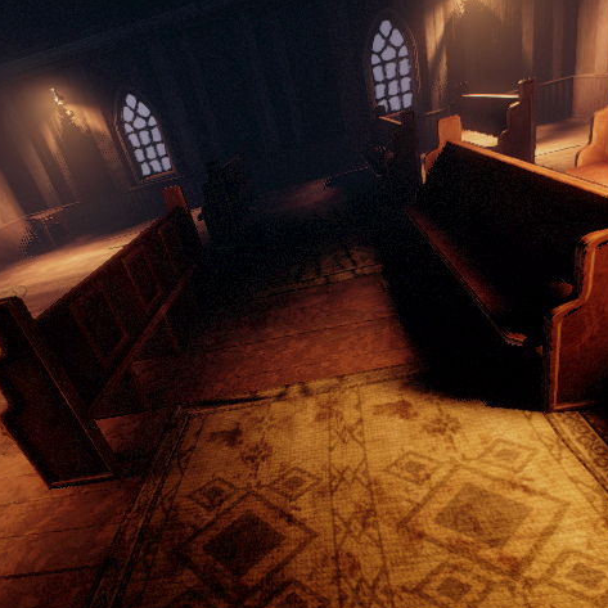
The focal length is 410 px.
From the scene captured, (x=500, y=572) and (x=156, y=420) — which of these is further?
(x=156, y=420)

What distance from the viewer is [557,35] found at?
8.95 meters

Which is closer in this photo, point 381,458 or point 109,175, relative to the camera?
point 381,458

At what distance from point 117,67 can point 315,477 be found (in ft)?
34.2

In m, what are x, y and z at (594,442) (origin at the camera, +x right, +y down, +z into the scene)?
(1.45, 0.69, 2.08)

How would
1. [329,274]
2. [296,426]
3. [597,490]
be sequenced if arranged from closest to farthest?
1. [597,490]
2. [296,426]
3. [329,274]

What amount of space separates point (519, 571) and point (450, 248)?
2308mm

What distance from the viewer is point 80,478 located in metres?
2.63

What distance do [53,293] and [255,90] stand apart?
627 centimetres

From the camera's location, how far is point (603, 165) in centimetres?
434

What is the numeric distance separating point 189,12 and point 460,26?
228 inches

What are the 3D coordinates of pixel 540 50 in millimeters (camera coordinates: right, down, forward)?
(5134, -5504, 9084)

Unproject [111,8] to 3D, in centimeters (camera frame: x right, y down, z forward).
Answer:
(-413, -632, 874)

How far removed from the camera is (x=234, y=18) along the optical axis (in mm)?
8884

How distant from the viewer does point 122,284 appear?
3240 millimetres

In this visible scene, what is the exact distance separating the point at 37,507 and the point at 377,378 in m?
2.36

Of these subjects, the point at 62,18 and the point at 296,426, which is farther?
the point at 62,18

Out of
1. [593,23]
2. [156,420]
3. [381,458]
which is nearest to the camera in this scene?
[381,458]

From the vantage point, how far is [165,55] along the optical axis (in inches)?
363

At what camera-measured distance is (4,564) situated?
2.25 metres

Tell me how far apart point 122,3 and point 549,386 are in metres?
10.5

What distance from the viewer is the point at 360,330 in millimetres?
3553

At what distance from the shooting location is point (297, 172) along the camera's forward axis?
10273mm
